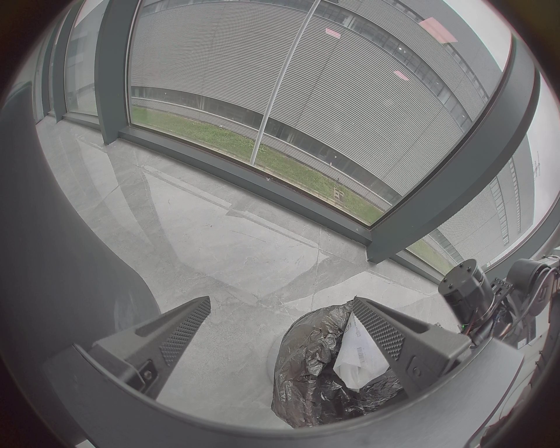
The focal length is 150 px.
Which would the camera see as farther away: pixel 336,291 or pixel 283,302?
pixel 336,291

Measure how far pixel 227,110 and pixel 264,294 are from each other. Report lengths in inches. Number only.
23.8

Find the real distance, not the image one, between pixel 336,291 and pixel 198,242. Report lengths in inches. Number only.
18.4

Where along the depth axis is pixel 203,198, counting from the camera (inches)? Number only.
19.4

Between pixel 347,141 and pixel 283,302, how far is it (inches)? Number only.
20.9

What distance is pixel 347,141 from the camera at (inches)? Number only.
16.9

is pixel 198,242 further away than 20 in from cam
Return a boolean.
False

